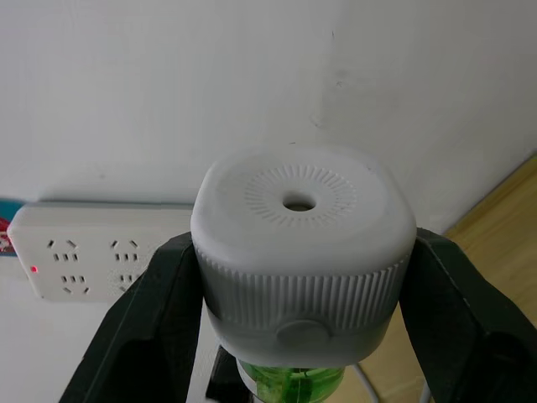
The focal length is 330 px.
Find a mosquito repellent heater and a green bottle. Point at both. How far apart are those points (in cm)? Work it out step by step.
Mosquito repellent heater: at (304, 230), depth ~ 7.5 cm
Green bottle: at (274, 385), depth ~ 10.1 cm
Gap across the image ~ 5.1 cm
Depth gap = 10.1 - 7.5 = 2.6 cm
Straight-line distance = sqrt(gap across the image**2 + depth gap**2) = sqrt(5.1**2 + 2.6**2) = 5.7 cm
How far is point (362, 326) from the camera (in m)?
0.078
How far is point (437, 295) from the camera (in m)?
0.071
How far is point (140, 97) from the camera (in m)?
0.178
